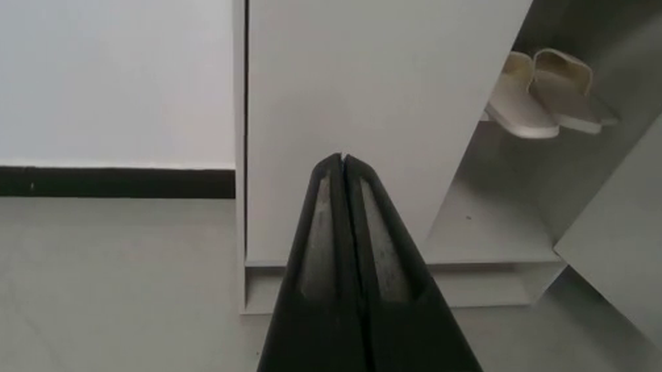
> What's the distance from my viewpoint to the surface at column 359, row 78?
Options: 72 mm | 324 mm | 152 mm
324 mm
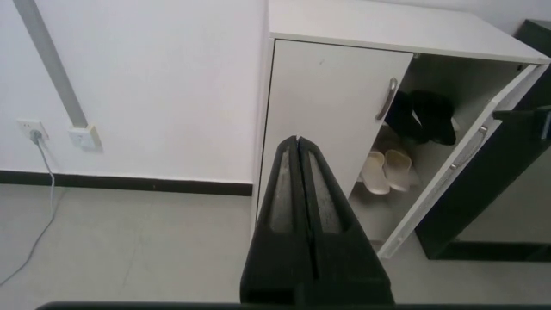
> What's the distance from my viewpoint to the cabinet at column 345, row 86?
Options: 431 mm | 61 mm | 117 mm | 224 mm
431 mm
